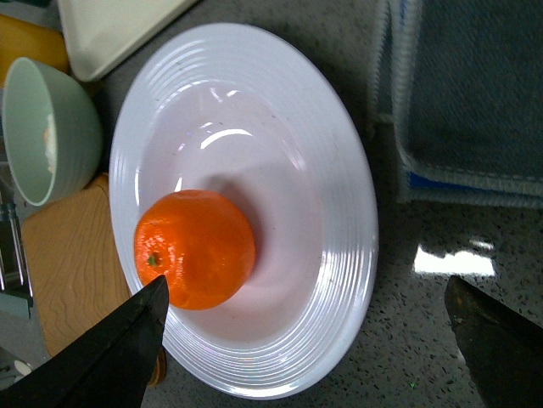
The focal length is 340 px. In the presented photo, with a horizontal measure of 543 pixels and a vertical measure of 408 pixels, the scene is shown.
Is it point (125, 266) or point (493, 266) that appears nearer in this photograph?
point (493, 266)

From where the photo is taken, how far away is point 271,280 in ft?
0.700

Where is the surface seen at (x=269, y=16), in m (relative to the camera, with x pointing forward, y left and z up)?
(0.204, 0.002, 0.116)

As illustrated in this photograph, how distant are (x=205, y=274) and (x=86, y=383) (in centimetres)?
12.3

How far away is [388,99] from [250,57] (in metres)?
0.073

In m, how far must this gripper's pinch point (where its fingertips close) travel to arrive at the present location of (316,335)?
0.082

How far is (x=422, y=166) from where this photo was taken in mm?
143

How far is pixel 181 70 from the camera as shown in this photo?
20.9 centimetres

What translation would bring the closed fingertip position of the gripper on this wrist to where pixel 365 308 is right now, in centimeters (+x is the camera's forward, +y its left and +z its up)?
(4.8, -3.3, -2.2)

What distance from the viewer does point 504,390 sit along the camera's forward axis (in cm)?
8.0

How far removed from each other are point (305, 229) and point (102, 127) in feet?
0.844

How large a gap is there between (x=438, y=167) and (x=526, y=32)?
0.174ft

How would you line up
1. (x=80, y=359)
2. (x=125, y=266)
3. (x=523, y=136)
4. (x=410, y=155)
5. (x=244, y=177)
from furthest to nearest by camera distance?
1. (x=125, y=266)
2. (x=244, y=177)
3. (x=410, y=155)
4. (x=523, y=136)
5. (x=80, y=359)

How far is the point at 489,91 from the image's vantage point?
0.409 ft

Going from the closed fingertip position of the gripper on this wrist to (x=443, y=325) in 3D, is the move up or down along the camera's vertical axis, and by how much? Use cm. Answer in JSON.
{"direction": "down", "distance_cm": 3.3}

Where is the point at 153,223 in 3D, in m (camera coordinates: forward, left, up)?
(0.192, 0.068, -0.009)

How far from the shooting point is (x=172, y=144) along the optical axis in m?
0.247

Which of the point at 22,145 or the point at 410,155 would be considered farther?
the point at 22,145

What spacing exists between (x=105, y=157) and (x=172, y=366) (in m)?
0.212

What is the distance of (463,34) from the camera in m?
0.126

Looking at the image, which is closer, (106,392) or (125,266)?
(106,392)

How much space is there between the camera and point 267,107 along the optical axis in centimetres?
18.2

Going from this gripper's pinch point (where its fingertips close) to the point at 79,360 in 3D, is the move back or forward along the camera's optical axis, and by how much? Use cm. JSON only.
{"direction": "back", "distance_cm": 3.6}

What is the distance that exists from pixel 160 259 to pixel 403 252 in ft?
0.422

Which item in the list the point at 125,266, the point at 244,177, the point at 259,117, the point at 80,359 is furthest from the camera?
the point at 125,266

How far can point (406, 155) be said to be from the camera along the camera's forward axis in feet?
0.478

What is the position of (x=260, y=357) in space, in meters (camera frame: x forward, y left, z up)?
(0.196, 0.006, -0.087)
